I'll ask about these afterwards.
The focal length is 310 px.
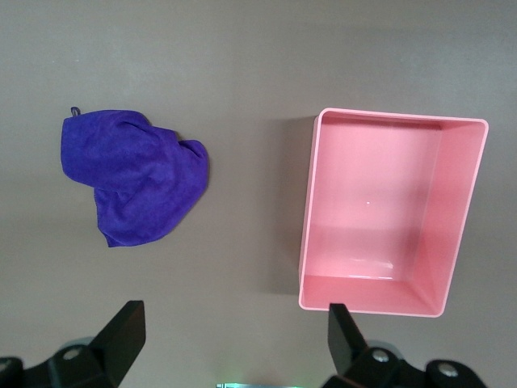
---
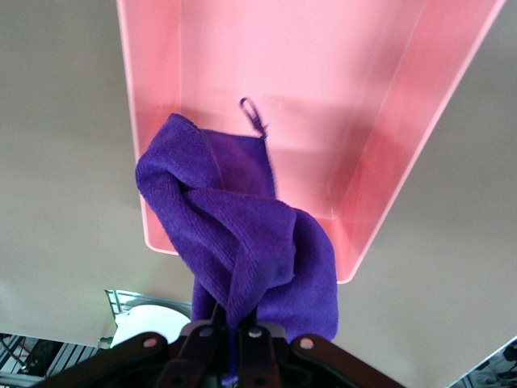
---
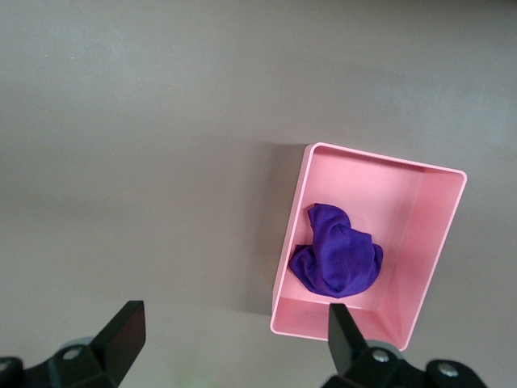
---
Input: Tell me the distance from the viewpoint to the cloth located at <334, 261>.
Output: Approximately 21.1 inches.
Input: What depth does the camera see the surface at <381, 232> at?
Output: Approximately 23.3 inches.
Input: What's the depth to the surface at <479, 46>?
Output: Approximately 20.2 inches.
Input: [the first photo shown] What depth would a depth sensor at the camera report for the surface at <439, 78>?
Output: Approximately 20.3 inches.
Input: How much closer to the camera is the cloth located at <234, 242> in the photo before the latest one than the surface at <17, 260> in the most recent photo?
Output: 17.6 inches.
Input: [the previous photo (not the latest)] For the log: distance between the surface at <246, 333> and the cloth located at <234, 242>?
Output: Approximately 1.5 inches.
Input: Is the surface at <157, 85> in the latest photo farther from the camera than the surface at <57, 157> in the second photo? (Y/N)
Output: Y.
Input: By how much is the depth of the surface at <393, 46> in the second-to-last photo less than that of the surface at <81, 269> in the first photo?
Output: 12.4 inches.
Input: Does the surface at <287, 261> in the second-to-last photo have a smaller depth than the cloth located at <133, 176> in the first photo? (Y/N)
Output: Y.
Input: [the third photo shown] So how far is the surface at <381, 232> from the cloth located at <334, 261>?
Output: Approximately 4.9 inches.
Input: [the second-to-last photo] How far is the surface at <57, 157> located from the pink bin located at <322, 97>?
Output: Approximately 14.0 inches.
